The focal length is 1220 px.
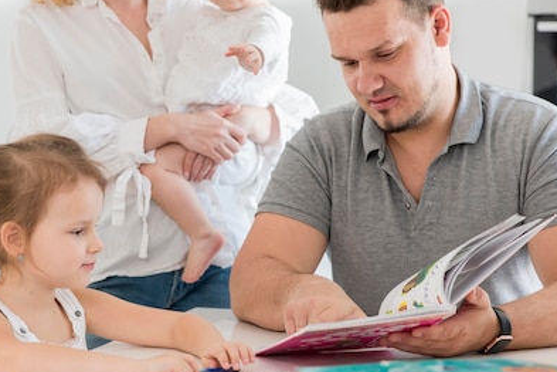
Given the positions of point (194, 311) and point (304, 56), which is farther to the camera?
point (304, 56)

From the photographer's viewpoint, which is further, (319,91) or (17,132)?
(319,91)

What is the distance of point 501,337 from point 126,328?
507 millimetres

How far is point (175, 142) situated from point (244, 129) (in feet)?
0.60

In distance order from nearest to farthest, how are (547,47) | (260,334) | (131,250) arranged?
1. (260,334)
2. (131,250)
3. (547,47)

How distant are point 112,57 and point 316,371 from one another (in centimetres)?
134

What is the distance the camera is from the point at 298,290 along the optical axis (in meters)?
1.77

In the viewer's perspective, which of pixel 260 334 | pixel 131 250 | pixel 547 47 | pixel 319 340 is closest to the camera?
pixel 319 340

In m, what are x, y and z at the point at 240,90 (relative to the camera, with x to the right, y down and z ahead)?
(-0.08, -0.19, 2.46)

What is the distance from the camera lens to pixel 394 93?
197 cm

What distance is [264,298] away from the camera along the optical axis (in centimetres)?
184

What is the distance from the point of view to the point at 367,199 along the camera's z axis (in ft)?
6.57

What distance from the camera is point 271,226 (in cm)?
200

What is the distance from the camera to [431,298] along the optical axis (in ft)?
4.70

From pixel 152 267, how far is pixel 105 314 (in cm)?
59

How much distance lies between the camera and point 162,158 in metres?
2.33

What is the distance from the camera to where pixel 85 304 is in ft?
5.71

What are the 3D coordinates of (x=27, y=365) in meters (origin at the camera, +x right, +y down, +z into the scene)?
(-0.29, 0.21, 1.43)

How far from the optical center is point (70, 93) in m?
2.36

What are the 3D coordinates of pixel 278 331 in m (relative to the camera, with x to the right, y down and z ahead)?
(0.00, 0.22, 1.83)

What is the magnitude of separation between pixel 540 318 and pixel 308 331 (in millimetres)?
416

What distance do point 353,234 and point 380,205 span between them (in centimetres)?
7

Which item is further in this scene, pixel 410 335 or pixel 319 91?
pixel 319 91
